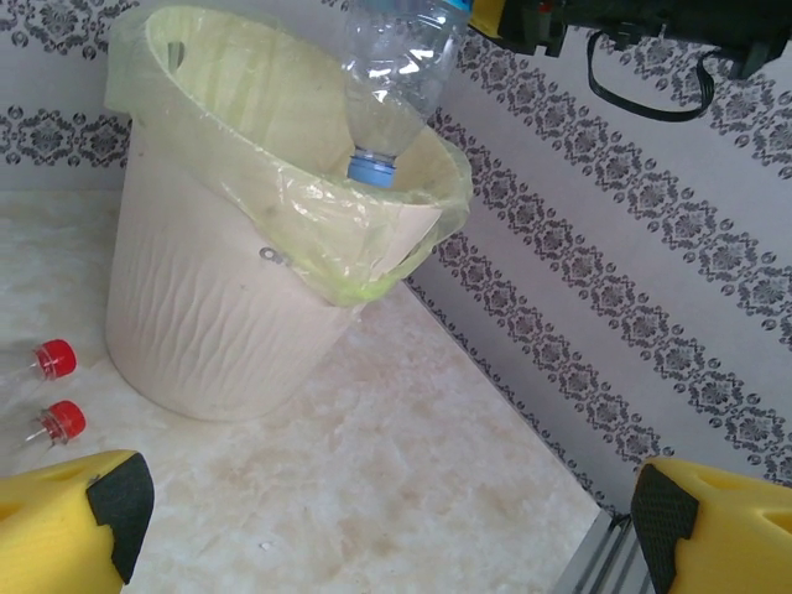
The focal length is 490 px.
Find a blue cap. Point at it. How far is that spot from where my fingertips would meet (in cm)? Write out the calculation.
Where the fingertips would meet: pixel (391, 478), depth ≈ 9.4 cm
Blue cap: pixel (371, 167), depth ≈ 33.0 cm
Forward = object depth - fingertip depth = 33.0 - 9.4 = 23.6 cm
Right of the fingertips ≈ -1.2 cm
Down from the fingertips ≈ -12.4 cm
Total distance = √(forward² + right² + down²) = √(23.6² + (-1.2)² + (-12.4)²) = 26.7 cm
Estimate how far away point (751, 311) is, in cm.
59.3
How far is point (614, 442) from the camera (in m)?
0.726
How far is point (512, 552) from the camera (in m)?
0.549
